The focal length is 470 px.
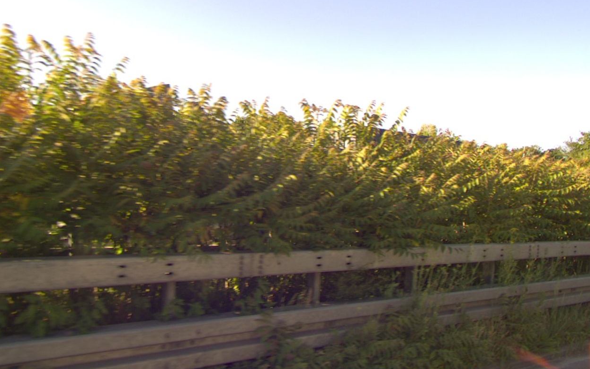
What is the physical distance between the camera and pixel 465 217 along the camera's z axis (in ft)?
18.8

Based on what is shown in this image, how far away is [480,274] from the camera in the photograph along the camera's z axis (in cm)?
562

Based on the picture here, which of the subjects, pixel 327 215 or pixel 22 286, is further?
pixel 327 215

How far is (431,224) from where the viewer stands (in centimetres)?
560

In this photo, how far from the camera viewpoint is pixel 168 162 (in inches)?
144

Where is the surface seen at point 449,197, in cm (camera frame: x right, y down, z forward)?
(161, 14, 513)

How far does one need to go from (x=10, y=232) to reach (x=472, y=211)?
5.56 m

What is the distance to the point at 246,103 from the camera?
5303 millimetres

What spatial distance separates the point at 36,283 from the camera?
2.61 m

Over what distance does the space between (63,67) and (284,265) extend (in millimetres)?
2262

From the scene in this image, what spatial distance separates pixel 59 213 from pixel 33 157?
1.28ft

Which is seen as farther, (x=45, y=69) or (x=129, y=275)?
(x=45, y=69)

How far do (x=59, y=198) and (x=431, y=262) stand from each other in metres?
3.46

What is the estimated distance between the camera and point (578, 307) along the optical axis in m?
6.14

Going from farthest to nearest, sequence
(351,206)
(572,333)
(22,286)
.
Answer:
(572,333) → (351,206) → (22,286)

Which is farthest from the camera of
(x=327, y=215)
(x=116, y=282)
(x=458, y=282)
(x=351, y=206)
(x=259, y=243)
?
(x=458, y=282)

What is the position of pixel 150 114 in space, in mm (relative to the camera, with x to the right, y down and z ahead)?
(-1269, -589, 4011)

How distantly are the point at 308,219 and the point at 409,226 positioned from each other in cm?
173

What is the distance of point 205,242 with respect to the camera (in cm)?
358

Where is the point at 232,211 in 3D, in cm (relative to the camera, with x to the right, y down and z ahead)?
(-42, 18, 312)

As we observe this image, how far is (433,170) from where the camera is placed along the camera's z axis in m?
5.87

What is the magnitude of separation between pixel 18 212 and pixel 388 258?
3.14m
